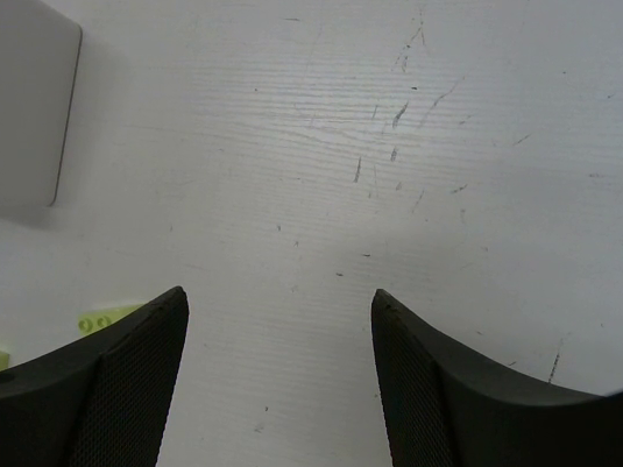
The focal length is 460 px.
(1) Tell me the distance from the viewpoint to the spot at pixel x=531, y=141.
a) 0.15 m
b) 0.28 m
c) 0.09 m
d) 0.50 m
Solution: b
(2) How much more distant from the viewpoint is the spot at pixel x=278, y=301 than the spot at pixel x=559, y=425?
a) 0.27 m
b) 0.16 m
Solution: a
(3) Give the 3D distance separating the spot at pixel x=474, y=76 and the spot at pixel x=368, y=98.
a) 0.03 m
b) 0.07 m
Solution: b
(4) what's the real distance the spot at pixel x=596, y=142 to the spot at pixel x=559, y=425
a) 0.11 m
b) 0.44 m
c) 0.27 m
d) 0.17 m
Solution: c
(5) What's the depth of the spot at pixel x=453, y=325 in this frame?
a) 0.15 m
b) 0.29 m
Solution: b
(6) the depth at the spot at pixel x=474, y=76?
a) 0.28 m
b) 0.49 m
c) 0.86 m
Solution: a
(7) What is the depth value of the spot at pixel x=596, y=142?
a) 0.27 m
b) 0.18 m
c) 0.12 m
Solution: a
